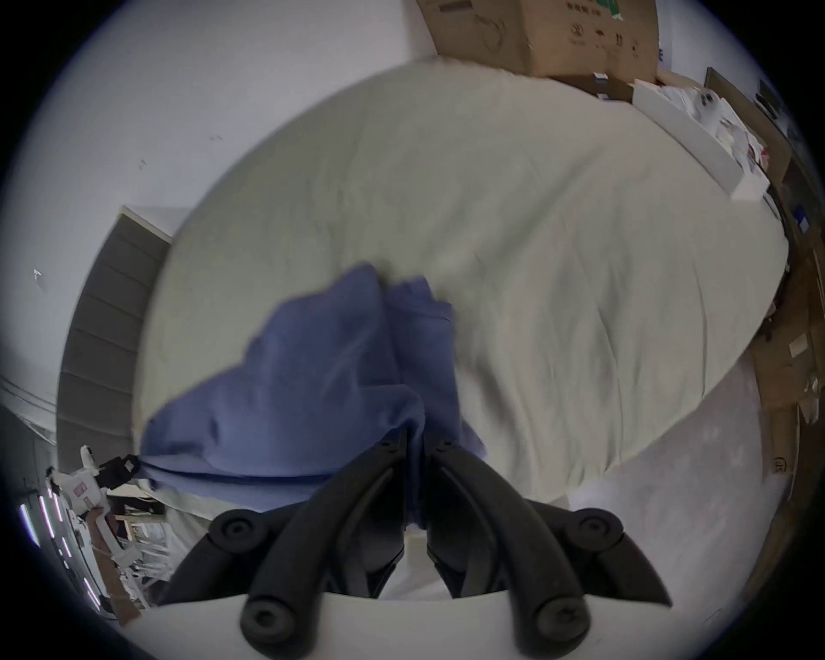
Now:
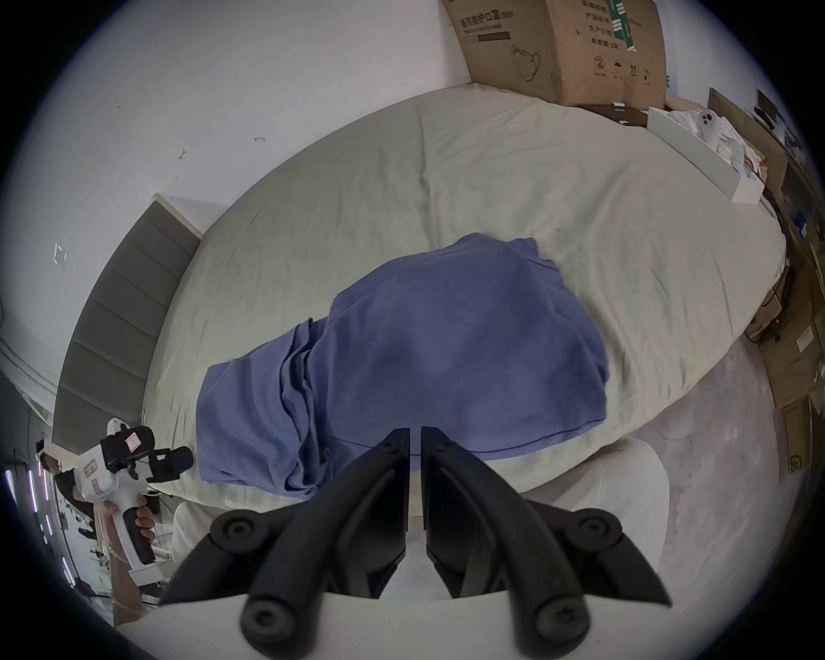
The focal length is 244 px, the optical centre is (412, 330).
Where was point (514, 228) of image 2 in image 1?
[419, 256]
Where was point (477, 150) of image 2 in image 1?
[408, 142]
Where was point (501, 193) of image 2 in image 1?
[417, 205]
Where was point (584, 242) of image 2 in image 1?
[505, 274]
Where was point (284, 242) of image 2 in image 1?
[223, 264]
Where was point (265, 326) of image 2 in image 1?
[209, 358]
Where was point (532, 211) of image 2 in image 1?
[448, 230]
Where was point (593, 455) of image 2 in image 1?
hidden
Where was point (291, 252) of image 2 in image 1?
[227, 278]
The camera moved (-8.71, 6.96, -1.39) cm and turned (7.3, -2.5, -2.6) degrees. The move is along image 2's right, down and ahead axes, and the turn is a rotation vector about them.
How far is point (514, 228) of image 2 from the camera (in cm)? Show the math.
Same point in image 1: (419, 256)
Lens distortion: too large to triangulate
Depth ≈ 22.4 cm
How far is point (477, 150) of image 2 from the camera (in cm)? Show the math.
Same point in image 1: (408, 142)
Lens distortion: too large to triangulate
Depth ≈ 31.7 cm
